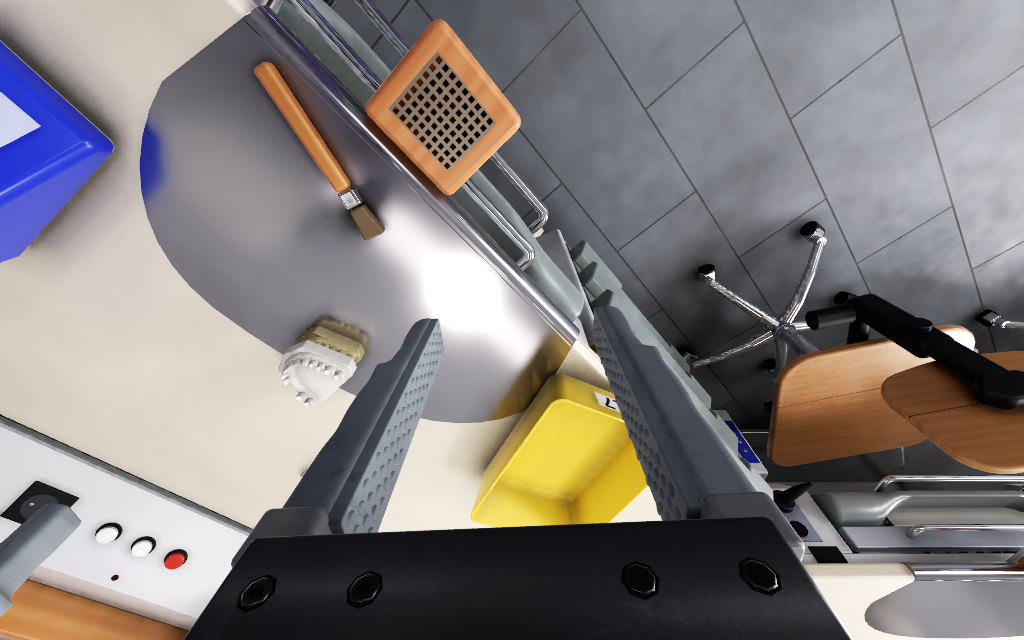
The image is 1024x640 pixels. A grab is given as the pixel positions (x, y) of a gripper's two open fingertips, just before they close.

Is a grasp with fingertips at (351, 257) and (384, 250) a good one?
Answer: No

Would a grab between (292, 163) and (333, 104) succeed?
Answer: Yes

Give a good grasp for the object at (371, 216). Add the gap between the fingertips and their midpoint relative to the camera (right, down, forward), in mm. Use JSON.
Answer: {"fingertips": [[308, 166], [344, 148]], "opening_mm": 36, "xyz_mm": [-156, -137, 323]}

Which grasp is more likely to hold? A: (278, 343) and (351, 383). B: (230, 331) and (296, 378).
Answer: A

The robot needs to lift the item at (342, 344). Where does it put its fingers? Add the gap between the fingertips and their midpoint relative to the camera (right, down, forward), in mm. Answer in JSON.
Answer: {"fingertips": [[280, 340], [355, 380]], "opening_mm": 84, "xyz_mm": [-203, 43, 405]}

